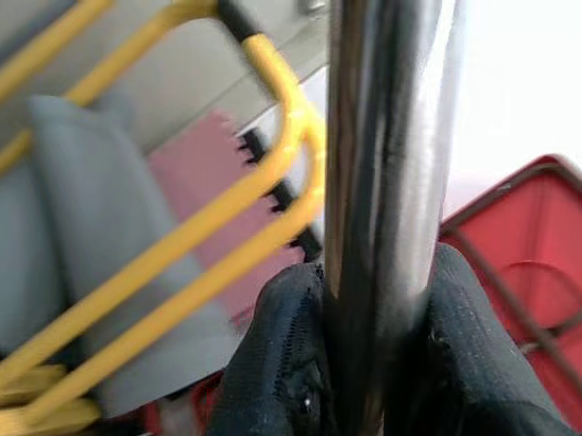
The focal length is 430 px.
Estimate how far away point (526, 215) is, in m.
0.782
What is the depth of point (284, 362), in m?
0.062
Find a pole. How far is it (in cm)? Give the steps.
Pixel: (395, 232)
Edges: (326, 249), (433, 253)
Size in pixels = sqrt((433 - 326)**2 + (253 - 249)**2) = 107 px
Actual size ~ 1.6 cm
Depth = focal length * actual size / size in pixels = 430 * 1.6 / 107 = 6.4 cm
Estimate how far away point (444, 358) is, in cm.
6.1
